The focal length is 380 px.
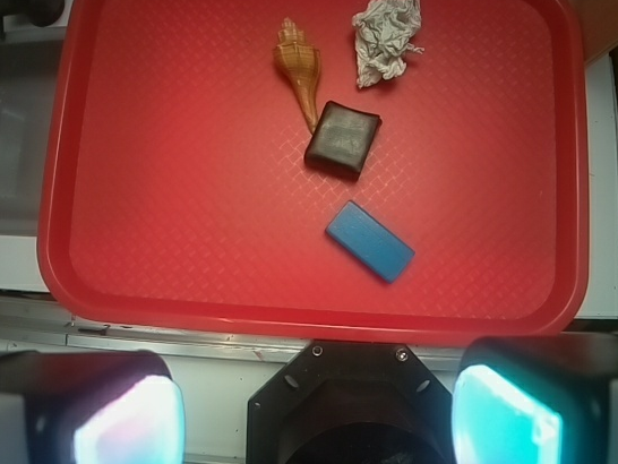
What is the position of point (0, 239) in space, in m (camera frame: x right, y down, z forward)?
(-0.254, 0.006, 0.289)

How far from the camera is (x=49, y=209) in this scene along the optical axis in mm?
271

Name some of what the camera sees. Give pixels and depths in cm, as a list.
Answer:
- white paper [387, 37]: 26.5 cm
- tan pointed seashell [299, 66]: 26.9 cm
- blue block [370, 242]: 26.7 cm
- black block [344, 140]: 26.3 cm
- red tray [190, 299]: 27.8 cm

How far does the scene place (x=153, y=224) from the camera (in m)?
0.283

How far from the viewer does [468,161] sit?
0.935ft

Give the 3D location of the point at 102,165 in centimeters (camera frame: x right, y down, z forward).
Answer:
(-16.2, -5.2, 28.7)

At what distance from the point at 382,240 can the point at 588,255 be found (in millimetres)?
155

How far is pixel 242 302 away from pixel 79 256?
13.3 centimetres

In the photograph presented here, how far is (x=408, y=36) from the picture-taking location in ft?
0.881

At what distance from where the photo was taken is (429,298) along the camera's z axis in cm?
27.6

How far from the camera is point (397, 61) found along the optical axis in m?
0.270

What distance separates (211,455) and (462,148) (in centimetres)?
30.3

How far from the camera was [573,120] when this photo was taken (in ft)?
0.902

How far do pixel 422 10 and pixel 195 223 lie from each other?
0.250 metres

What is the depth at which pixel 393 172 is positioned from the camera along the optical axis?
0.931 feet
